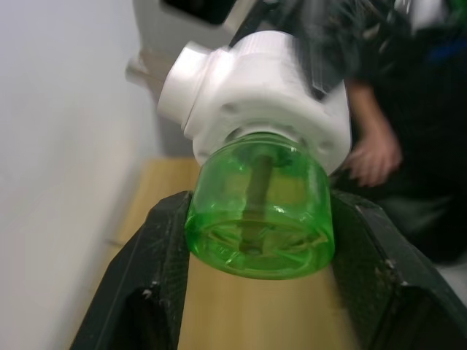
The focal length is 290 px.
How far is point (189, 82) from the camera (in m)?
0.098
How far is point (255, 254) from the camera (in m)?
0.085
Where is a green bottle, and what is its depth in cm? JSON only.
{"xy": [260, 222], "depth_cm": 7.1}
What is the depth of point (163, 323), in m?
0.060
